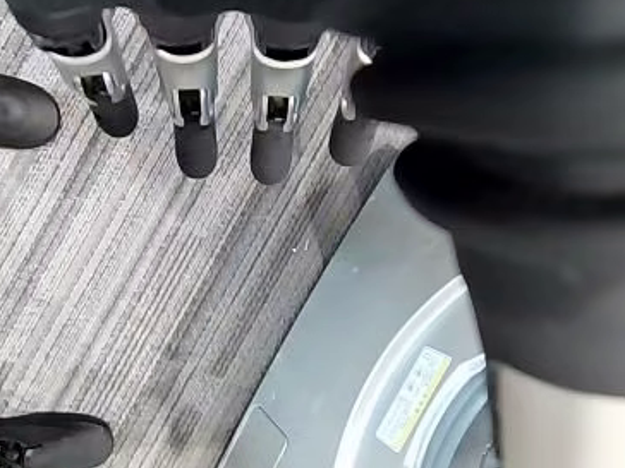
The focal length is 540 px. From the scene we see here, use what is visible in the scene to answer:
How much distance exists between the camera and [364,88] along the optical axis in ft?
0.250

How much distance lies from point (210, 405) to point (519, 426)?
0.577m

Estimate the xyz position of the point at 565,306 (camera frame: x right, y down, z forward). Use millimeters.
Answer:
(32, 9, 72)

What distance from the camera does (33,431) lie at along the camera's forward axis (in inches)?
19.78

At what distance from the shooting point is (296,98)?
156 mm

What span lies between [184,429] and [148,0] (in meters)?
0.604

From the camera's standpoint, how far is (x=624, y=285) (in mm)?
67

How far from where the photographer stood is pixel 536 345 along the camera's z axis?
0.078 m

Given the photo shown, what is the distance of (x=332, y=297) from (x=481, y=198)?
499 millimetres

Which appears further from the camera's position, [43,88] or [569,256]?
[43,88]

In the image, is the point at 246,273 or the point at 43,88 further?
the point at 246,273

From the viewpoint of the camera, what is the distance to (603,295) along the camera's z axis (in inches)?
2.71

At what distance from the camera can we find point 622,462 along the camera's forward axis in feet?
0.254

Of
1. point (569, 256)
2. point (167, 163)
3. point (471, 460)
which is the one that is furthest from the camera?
point (167, 163)

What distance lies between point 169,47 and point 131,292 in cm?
47.4

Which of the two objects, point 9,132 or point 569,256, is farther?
point 9,132

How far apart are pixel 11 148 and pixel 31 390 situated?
249mm

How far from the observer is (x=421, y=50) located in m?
0.067

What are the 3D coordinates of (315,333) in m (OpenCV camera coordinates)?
(0.002, 0.104, 0.558)

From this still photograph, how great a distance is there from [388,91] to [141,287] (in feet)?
1.744

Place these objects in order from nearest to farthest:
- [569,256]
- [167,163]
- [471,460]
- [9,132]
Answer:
[569,256], [471,460], [9,132], [167,163]

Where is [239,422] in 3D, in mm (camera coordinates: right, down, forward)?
(-88, 227, 628)

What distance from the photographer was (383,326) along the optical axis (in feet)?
1.573
